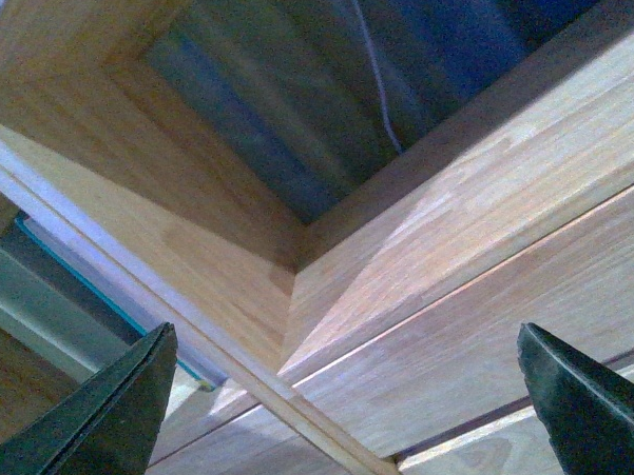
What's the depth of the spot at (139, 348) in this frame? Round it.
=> In camera coordinates, the spot at (139, 348) has a depth of 9 centimeters.
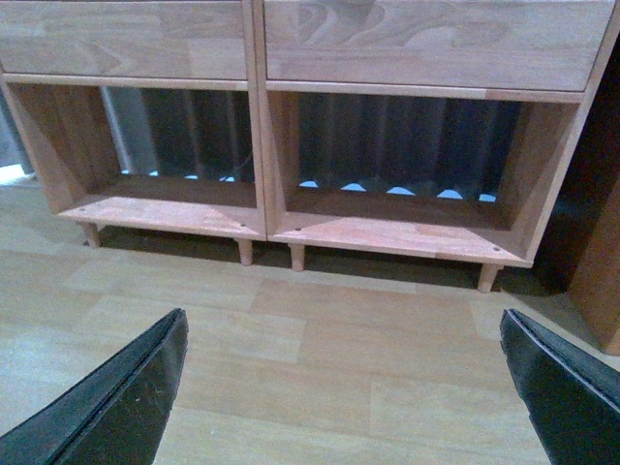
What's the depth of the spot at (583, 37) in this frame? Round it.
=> In camera coordinates, the spot at (583, 37) has a depth of 60 centimeters.
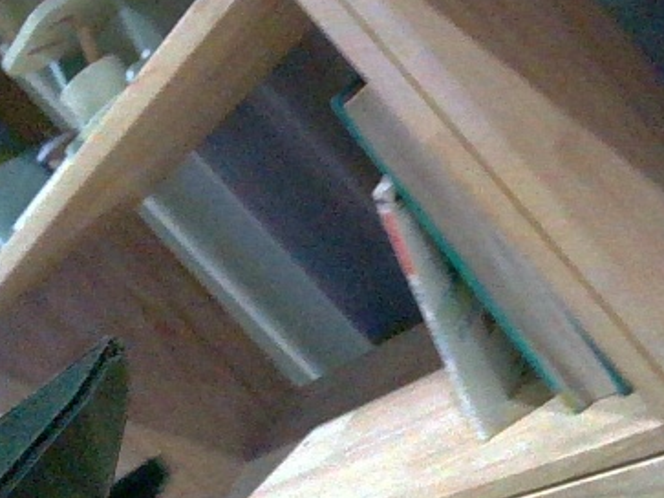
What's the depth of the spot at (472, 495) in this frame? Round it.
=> In camera coordinates, the spot at (472, 495) has a depth of 50 centimeters.
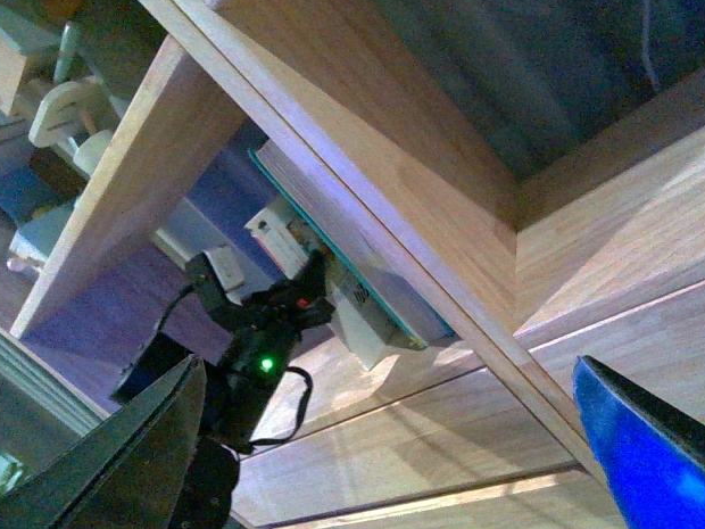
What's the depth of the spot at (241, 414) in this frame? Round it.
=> In camera coordinates, the spot at (241, 414) has a depth of 36 centimeters.
